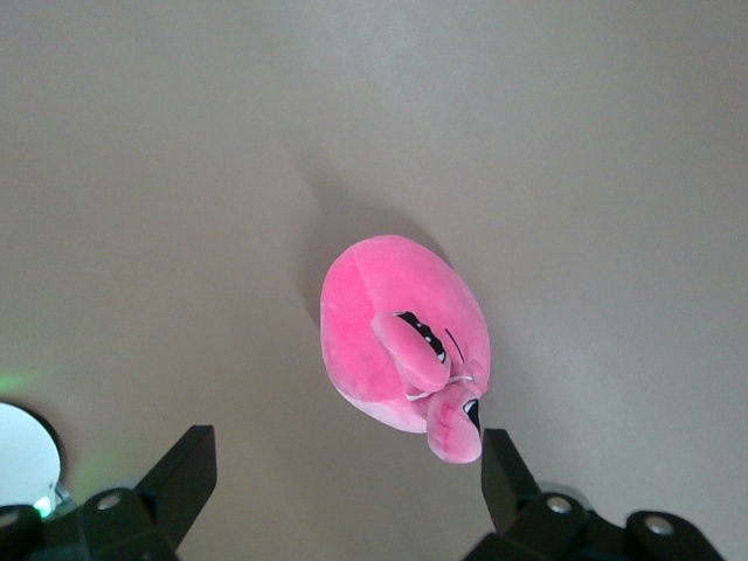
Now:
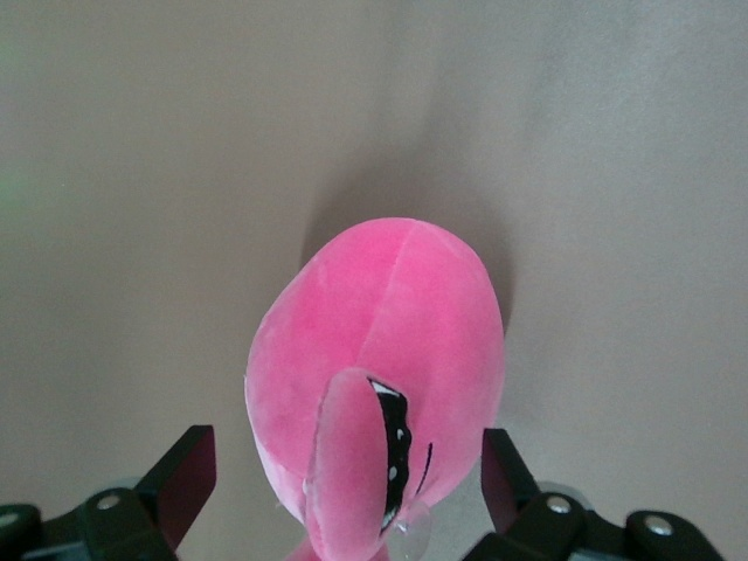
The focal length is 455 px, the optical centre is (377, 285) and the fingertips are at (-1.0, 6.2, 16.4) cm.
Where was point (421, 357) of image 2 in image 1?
[405, 294]
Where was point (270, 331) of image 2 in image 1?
[331, 352]
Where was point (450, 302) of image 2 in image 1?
[399, 263]
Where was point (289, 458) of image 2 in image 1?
[390, 391]
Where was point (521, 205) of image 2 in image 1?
[397, 194]
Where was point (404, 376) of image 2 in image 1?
[405, 307]
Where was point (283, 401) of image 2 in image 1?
[365, 371]
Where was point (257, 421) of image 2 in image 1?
[362, 394]
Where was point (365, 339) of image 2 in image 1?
[374, 309]
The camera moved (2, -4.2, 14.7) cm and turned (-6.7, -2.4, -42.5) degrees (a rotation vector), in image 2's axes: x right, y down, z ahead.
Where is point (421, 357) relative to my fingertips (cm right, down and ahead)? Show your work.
In image 1: (405, 294)
Lens distortion: small
With the camera's turn undone = (405, 294) rotated by (6.7, 2.4, 42.5) degrees = (428, 269)
Shift in y = 269 - 357 = -88 px
Pixels from centre = 269 - 285 = -16 px
Depth = (focal length · move down - pixels from centre · move ahead) / shift = (455 · (-4.2) - (-16) · 14.7) / (-88) = (-1911 - (-235.2)) / (-88) = -1675.8 / (-88) = 19.0 cm
Right of the camera = (x - centre x) · depth / focal length = (421 - 377) · 19.0 / 455 = 1.8 cm
Down from the camera = (y - centre y) · depth / focal length = (357 - 285) · 19.0 / 455 = 3.0 cm
Offset = (right, down, depth) - fingertips = (1.8, 3.0, 19.0) - (-1.0, 6.2, 16.4) = (2.8, -3.2, 2.6) cm
Between the fingers? no
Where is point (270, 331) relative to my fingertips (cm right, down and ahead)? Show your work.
In image 1: (331, 352)
Lens distortion: small
With the camera's turn undone = (331, 352) rotated by (6.7, 2.4, 42.5) degrees = (335, 262)
Shift in y = 262 - 331 = -69 px
Pixels from centre = 262 - 285 = -23 px
Depth = (focal length · move down - pixels from centre · move ahead) / shift = (455 · (-4.2) - (-23) · 14.7) / (-69) = (-1911 - (-338.1)) / (-69) = -1572.9 / (-69) = 22.8 cm
Right of the camera = (x - centre x) · depth / focal length = (270 - 377) · 22.8 / 455 = -5.4 cm
Down from the camera = (y - centre y) · depth / focal length = (331 - 285) · 22.8 / 455 = 2.3 cm
Offset = (right, down, depth) - fingertips = (-5.4, 2.3, 22.8) - (-1.0, 6.2, 16.4) = (-4.4, -3.9, 6.4) cm
Between the fingers? no
